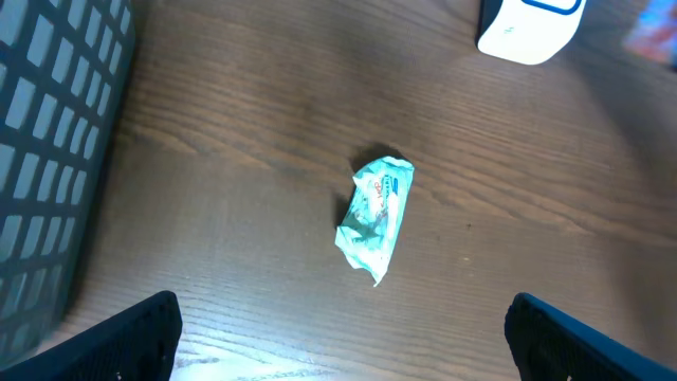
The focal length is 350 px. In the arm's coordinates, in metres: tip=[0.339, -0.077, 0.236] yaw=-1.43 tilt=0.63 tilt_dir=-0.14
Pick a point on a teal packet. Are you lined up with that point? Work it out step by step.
Teal packet: at (367, 231)
Where the gripper would land if lowered vertically: (288, 262)
Gap right in the picture ~ 0.069 m
Gap up in the picture ~ 0.031 m
Picture right, in the arm's axes = (cos(yaw), sin(yaw)) = (cos(-1.43), sin(-1.43)) = (0.140, -0.990)
Picture up, in the arm's axes = (-sin(yaw), cos(yaw)) = (0.990, 0.140)
Move = gap right * picture right + gap up * picture up = 0.069 * (0.140, -0.990) + 0.031 * (0.990, 0.140) = (0.040, -0.064) m
Target = tip + move = (0.339, -0.077) + (0.040, -0.064) = (0.379, -0.141) m
Distance to move = sqrt(0.040**2 + (-0.064)**2) = 0.075 m
Lined up (within 0.02 m)? 0.075 >= 0.02, so no
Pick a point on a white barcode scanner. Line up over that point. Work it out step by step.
White barcode scanner: at (527, 26)
Where the gripper would land if lowered vertically: (288, 262)
Gap right in the picture ~ 0.236 m
Gap up in the picture ~ 0.243 m
Picture right, in the arm's axes = (cos(yaw), sin(yaw)) = (cos(-1.43), sin(-1.43)) = (0.140, -0.990)
Picture up, in the arm's axes = (-sin(yaw), cos(yaw)) = (0.990, 0.140)
Move = gap right * picture right + gap up * picture up = 0.236 * (0.140, -0.990) + 0.243 * (0.990, 0.140) = (0.274, -0.200) m
Target = tip + move = (0.339, -0.077) + (0.274, -0.200) = (0.613, -0.277) m
Distance to move = sqrt(0.274**2 + (-0.200)**2) = 0.339 m
Already lined up (within 0.02 m)? 0.339 >= 0.02, so no
